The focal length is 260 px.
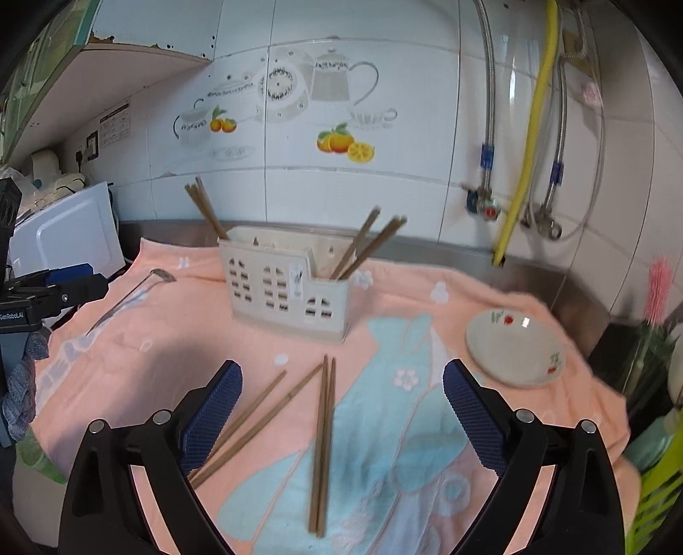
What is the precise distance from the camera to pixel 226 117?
385mm

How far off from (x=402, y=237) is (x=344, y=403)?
298mm

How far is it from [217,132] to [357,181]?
0.972 ft

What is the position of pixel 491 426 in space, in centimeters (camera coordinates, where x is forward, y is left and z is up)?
(6.6, -4.8, -4.3)

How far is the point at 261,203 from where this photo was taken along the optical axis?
0.47 meters

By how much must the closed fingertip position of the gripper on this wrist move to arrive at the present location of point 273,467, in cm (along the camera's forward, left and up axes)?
(9.0, 7.0, -14.5)

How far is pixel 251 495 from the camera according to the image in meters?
0.19

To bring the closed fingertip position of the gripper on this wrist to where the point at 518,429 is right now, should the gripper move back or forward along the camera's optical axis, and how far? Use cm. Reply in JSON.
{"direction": "back", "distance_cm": 7.1}

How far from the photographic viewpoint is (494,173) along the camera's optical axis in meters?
0.36

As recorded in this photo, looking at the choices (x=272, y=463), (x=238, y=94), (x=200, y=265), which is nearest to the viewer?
(x=272, y=463)

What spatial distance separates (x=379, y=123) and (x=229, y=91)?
290 millimetres

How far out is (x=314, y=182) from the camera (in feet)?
1.43

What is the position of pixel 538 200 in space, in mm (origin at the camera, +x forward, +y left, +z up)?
(346, -348, 158)

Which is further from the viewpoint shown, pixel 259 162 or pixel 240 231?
pixel 259 162

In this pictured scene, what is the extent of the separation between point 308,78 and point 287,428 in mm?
517

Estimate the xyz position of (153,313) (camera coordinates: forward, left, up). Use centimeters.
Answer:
(39.6, 34.8, -4.2)

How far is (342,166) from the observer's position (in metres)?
0.41

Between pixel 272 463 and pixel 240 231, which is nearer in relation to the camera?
pixel 272 463

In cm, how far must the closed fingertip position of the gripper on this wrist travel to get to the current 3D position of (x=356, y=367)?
22.9

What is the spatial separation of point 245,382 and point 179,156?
0.49 metres

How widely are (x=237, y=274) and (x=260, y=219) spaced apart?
0.18 metres

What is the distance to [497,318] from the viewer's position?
0.41m

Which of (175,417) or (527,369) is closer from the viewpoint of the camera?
(175,417)

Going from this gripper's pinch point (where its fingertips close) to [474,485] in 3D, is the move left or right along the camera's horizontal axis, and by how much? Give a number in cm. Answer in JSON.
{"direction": "right", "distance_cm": 14.1}

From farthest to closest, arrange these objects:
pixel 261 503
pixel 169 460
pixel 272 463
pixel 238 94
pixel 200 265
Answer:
pixel 200 265 > pixel 238 94 > pixel 272 463 > pixel 261 503 > pixel 169 460

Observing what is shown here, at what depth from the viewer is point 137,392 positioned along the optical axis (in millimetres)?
261

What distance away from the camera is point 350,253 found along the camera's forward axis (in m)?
0.29
